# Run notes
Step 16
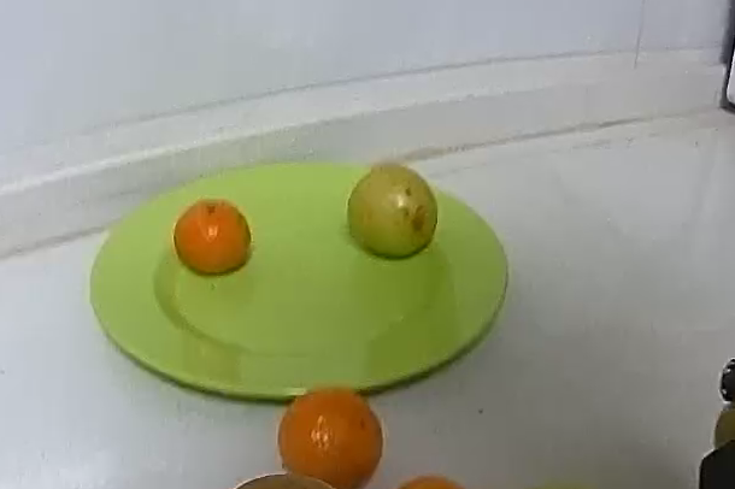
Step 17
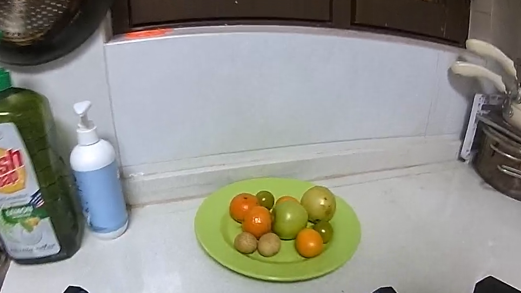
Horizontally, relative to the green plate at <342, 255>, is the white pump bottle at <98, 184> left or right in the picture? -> left
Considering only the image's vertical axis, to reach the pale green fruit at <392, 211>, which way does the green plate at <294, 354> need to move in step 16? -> up
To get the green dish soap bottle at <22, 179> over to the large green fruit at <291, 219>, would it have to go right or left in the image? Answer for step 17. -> right
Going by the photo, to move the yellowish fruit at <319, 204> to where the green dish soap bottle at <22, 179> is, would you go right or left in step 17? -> left
